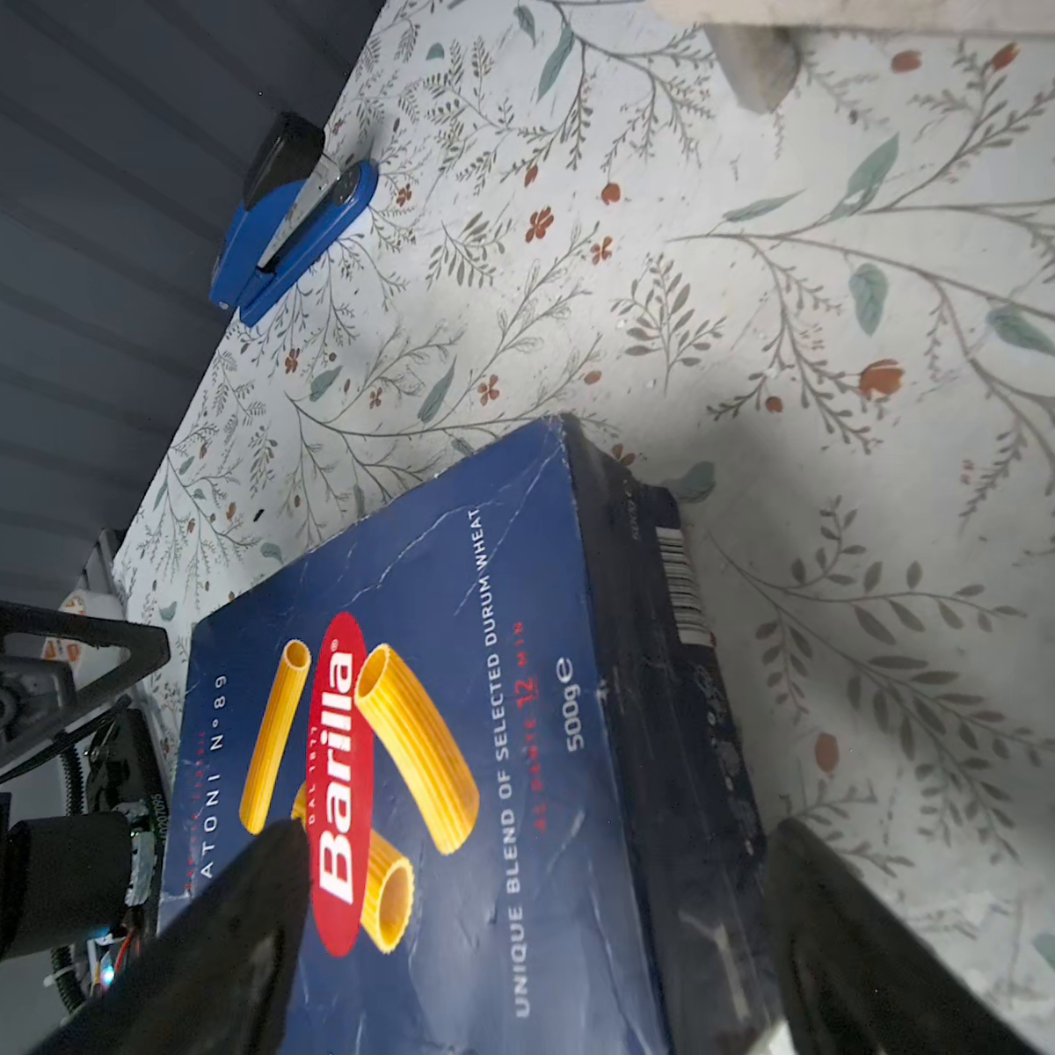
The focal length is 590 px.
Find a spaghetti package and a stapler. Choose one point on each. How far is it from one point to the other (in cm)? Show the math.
Spaghetti package: pixel (457, 697), depth ~ 15.3 cm
Stapler: pixel (305, 195), depth ~ 40.6 cm
Difference in the image plane ~ 28.5 cm
Depth difference = 40.6 - 15.3 = 25.3 cm
Distance = sqrt(difference in the image plane**2 + depth difference**2) = sqrt(28.5**2 + 25.3**2) = 38.1 cm
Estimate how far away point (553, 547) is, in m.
0.144
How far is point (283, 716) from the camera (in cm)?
19.7
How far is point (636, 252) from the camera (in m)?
0.244
